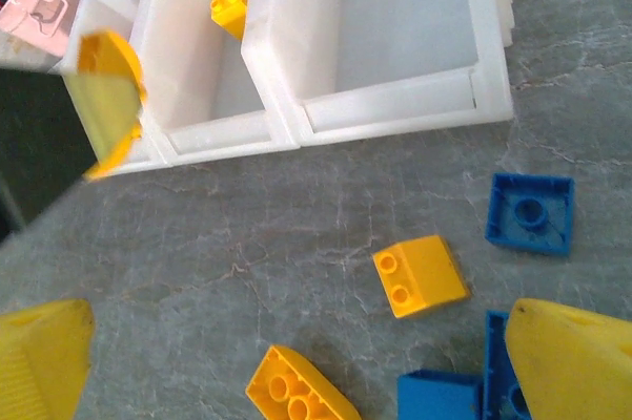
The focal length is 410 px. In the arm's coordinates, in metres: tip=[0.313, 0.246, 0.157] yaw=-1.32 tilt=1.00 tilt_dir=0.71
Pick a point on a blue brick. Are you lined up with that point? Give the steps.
Blue brick: pixel (530, 217)
Going straight down, the gripper lands at: (464, 328)
Offset right in the picture ≈ 0.040 m
Offset up in the picture ≈ 0.044 m
Picture right, in the arm's axes = (cos(yaw), sin(yaw)) = (cos(-1.32), sin(-1.32)) = (0.248, -0.969)
Picture up, in the arm's axes = (-sin(yaw), cos(yaw)) = (0.969, 0.248)
Move = offset right * picture right + offset up * picture up = 0.040 * (0.248, -0.969) + 0.044 * (0.969, 0.248) = (0.053, -0.028) m
Target = tip + move = (0.313, 0.246) + (0.053, -0.028) = (0.366, 0.218) m
Distance to move = sqrt(0.053^2 + (-0.028)^2) = 0.060 m
Lined up (within 0.02 m)? 0.060 >= 0.02, so no
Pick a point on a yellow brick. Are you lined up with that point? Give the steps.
Yellow brick: pixel (420, 277)
Going straight down, the gripper lands at: (464, 328)
Offset right in the picture ≈ -0.010 m
Offset up in the picture ≈ 0.022 m
Picture right, in the arm's axes = (cos(yaw), sin(yaw)) = (cos(-1.32), sin(-1.32)) = (0.248, -0.969)
Picture up, in the arm's axes = (-sin(yaw), cos(yaw)) = (0.969, 0.248)
Move = offset right * picture right + offset up * picture up = -0.010 * (0.248, -0.969) + 0.022 * (0.969, 0.248) = (0.019, 0.015) m
Target = tip + move = (0.313, 0.246) + (0.019, 0.015) = (0.332, 0.261) m
Distance to move = sqrt(0.019^2 + 0.015^2) = 0.024 m
Lined up (within 0.02 m)? 0.024 >= 0.02, so no
